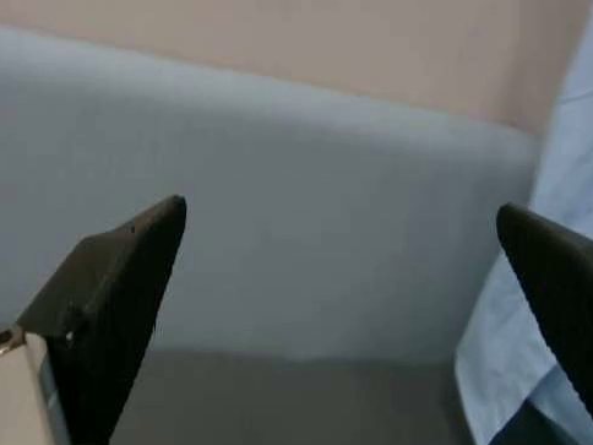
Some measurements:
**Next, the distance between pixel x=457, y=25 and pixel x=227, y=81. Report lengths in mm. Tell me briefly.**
Somewhere around 394 millimetres.

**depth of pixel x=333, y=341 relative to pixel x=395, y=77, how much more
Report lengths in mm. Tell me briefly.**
Roughly 124 millimetres farther from the camera.

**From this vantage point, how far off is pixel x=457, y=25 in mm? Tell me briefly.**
Maybe 663 millimetres.

